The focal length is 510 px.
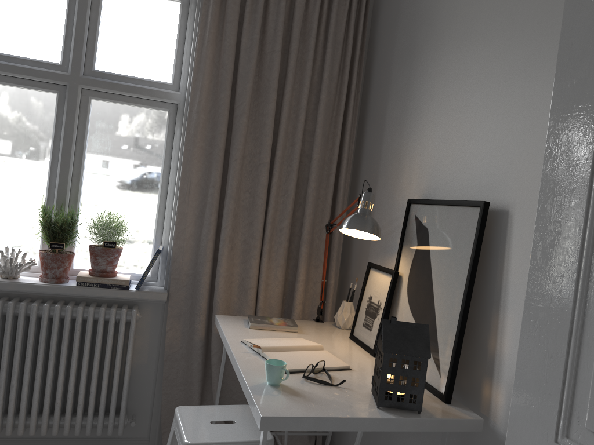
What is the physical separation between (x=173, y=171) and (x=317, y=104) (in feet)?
2.65

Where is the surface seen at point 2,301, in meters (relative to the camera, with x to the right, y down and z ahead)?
(-1.30, 0.35, 2.27)

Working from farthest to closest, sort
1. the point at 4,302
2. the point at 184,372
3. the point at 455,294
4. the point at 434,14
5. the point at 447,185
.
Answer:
the point at 184,372 > the point at 4,302 > the point at 434,14 > the point at 447,185 > the point at 455,294

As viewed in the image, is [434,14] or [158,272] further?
[158,272]

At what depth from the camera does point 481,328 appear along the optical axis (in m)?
1.56

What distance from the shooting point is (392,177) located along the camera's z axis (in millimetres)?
2279

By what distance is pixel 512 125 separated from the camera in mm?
1526

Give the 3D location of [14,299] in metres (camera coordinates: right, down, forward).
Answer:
(-1.27, 0.36, 2.31)

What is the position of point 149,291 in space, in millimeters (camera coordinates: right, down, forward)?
(-705, 337, 2457)

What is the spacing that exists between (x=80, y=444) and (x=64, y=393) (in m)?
0.28

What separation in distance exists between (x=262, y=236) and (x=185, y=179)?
458 millimetres

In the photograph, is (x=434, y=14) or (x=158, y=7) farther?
(x=158, y=7)

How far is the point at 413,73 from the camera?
219cm

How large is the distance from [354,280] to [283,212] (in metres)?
0.49

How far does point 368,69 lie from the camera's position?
2704 millimetres

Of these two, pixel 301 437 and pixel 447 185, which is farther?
pixel 301 437

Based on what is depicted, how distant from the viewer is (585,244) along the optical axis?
1.05m

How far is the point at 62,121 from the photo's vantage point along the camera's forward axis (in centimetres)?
247

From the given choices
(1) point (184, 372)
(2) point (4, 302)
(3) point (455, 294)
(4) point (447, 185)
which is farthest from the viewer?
(1) point (184, 372)

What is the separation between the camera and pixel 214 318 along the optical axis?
244cm

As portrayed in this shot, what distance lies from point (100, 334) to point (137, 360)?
0.88 feet

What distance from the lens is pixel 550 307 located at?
1105 millimetres

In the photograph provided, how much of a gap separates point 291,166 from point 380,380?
136 centimetres
